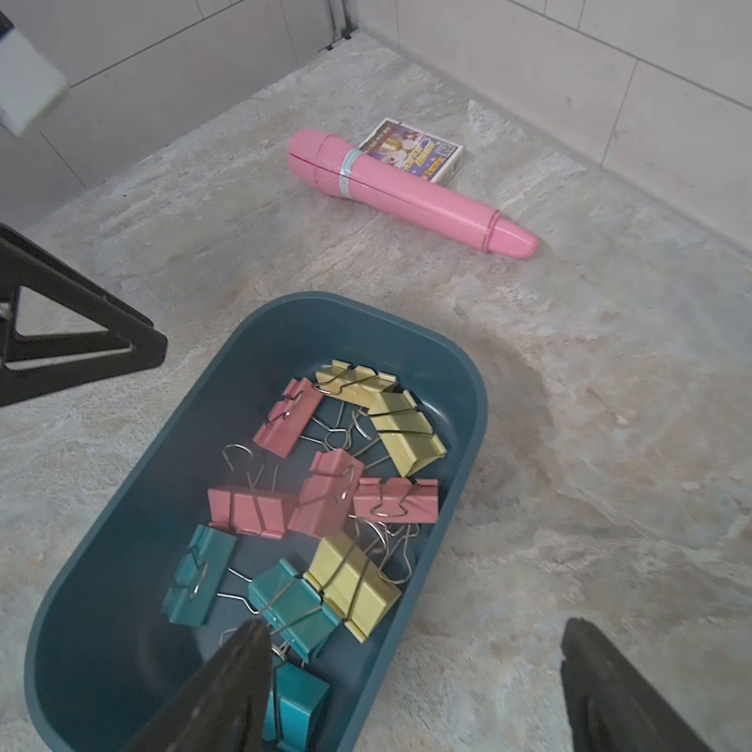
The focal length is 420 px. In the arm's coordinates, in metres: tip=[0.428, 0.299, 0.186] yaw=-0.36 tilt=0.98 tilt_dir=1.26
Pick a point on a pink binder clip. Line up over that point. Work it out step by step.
Pink binder clip: pixel (393, 499)
Going straight down, the gripper lands at: (439, 649)
Offset right in the picture ≈ -0.026 m
Offset up in the picture ≈ 0.072 m
Picture right, in the arm's axes = (cos(yaw), sin(yaw)) = (cos(-0.36), sin(-0.36)) = (0.936, -0.352)
Picture up, in the arm's axes = (-sin(yaw), cos(yaw)) = (0.352, 0.936)
Move = offset right × picture right + offset up × picture up = -0.026 × (0.936, -0.352) + 0.072 × (0.352, 0.936) = (0.001, 0.077) m
Goal = tip + move = (0.428, 0.299) + (0.001, 0.077) = (0.429, 0.376) m
Distance to move = √(0.001² + 0.077²) = 0.077 m
Lined up before moving (within 0.02 m)? 0.077 ≥ 0.02, so no
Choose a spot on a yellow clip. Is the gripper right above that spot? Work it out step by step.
Yellow clip: pixel (339, 559)
Going straight down, the gripper lands at: (439, 649)
Offset right in the picture ≈ -0.055 m
Offset up in the picture ≈ 0.040 m
Picture right, in the arm's axes = (cos(yaw), sin(yaw)) = (cos(-0.36), sin(-0.36)) = (0.936, -0.352)
Picture up, in the arm's axes = (-sin(yaw), cos(yaw)) = (0.352, 0.936)
Move = offset right × picture right + offset up × picture up = -0.055 × (0.936, -0.352) + 0.040 × (0.352, 0.936) = (-0.037, 0.057) m
Goal = tip + move = (0.428, 0.299) + (-0.037, 0.057) = (0.391, 0.356) m
Distance to move = √((-0.037)² + 0.057²) = 0.068 m
Lined up (within 0.02 m)? 0.068 ≥ 0.02, so no
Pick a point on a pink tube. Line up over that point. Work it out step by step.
Pink tube: pixel (327, 163)
Going straight down, the gripper lands at: (439, 649)
Offset right in the picture ≈ -0.090 m
Offset up in the picture ≈ 0.342 m
Picture right, in the arm's axes = (cos(yaw), sin(yaw)) = (cos(-0.36), sin(-0.36)) = (0.936, -0.352)
Picture up, in the arm's axes = (-sin(yaw), cos(yaw)) = (0.352, 0.936)
Move = offset right × picture right + offset up × picture up = -0.090 × (0.936, -0.352) + 0.342 × (0.352, 0.936) = (0.036, 0.352) m
Goal = tip + move = (0.428, 0.299) + (0.036, 0.352) = (0.464, 0.651) m
Distance to move = √(0.036² + 0.352²) = 0.354 m
Lined up before moving (within 0.02 m)? 0.354 ≥ 0.02, so no
